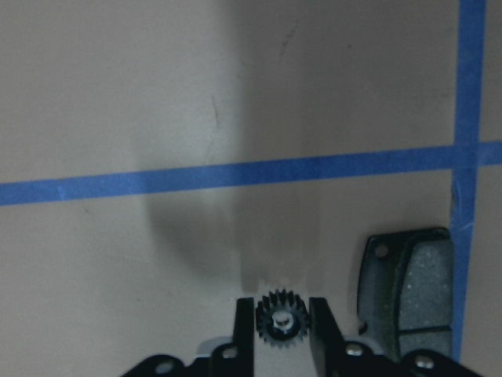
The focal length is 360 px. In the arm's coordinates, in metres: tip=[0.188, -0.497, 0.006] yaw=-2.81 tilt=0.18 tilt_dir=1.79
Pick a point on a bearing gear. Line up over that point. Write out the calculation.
Bearing gear: pixel (282, 318)
Spot straight below the gripper: (281, 320)
Error right in the picture ≈ 0.000 m
Error up in the picture ≈ 0.006 m
Picture right, in the arm's axes = (cos(yaw), sin(yaw)) = (cos(-2.81), sin(-2.81)) = (-0.946, -0.326)
Picture up, in the arm's axes = (-sin(yaw), cos(yaw)) = (0.326, -0.946)
Move = error right * picture right + error up * picture up = 0.000 * (-0.946, -0.326) + 0.006 * (0.326, -0.946) = (0.002, -0.006) m
New position = tip + move = (0.188, -0.497) + (0.002, -0.006) = (0.190, -0.503) m
Distance to move = sqrt(0.002^2 + (-0.006)^2) = 0.006 m
Lined up to begin with (within 0.02 m)? 0.006 < 0.02, so yes
